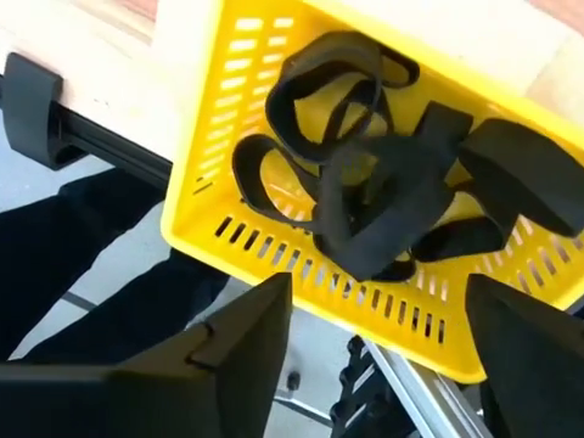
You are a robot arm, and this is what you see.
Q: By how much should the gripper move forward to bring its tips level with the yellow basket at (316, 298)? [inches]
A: 2 inches
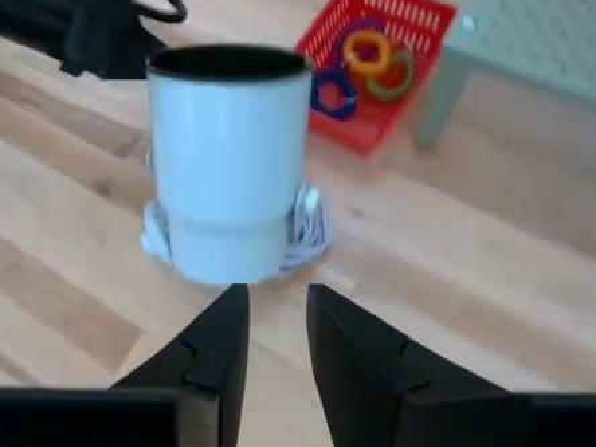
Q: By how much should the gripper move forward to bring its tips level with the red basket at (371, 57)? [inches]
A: 14 inches
